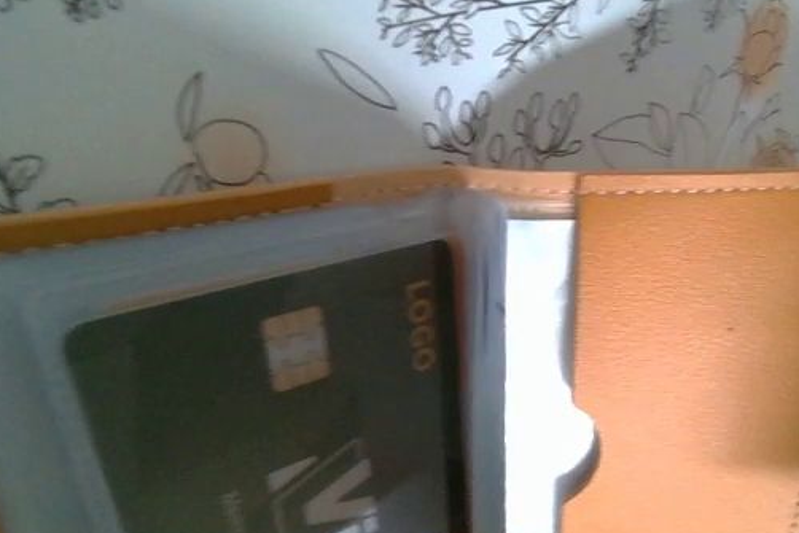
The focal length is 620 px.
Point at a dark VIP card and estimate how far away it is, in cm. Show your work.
Pixel: (272, 419)
Endpoints: (110, 488), (457, 382)
Size in pixels = √((457 - 110)² + (488 - 382)²) = 363 px
Actual size ≈ 5.0 cm
Distance from the camera = focal length · actual size / size in pixels = 620 · 5.0 / 363 = 8.5 cm
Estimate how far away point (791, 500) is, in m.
0.131
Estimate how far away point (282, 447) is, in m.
0.086
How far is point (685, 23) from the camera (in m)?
0.129
